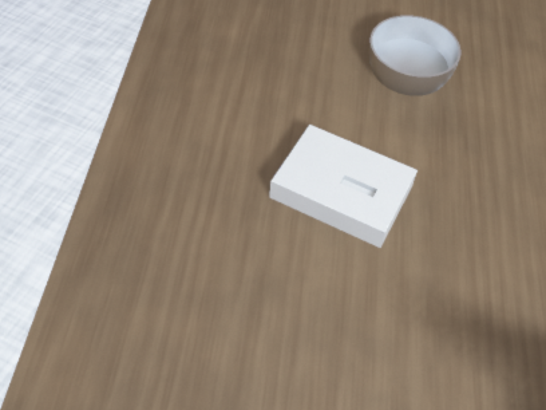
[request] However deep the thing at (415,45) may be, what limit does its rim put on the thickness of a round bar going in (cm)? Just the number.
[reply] 6.5
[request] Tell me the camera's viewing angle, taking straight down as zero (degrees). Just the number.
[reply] 36
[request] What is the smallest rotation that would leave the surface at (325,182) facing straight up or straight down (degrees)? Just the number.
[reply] 0
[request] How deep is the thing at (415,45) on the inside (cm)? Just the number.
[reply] 2.0
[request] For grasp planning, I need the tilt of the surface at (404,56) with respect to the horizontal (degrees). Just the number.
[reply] 0
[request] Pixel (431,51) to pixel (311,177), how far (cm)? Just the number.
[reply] 17.3
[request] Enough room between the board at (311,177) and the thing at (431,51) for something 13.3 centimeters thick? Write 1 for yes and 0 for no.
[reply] 0
